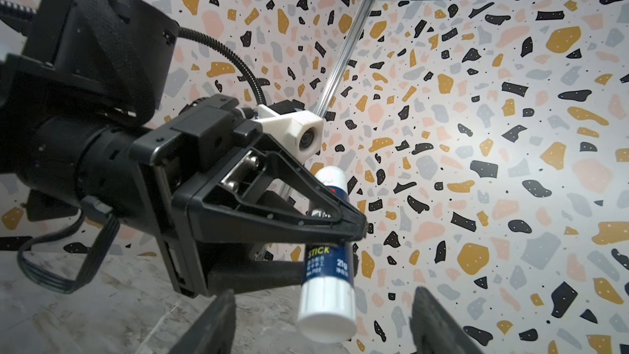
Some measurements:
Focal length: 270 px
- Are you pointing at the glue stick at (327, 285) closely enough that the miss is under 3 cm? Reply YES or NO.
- YES
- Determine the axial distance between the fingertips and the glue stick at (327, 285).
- 1.6 cm
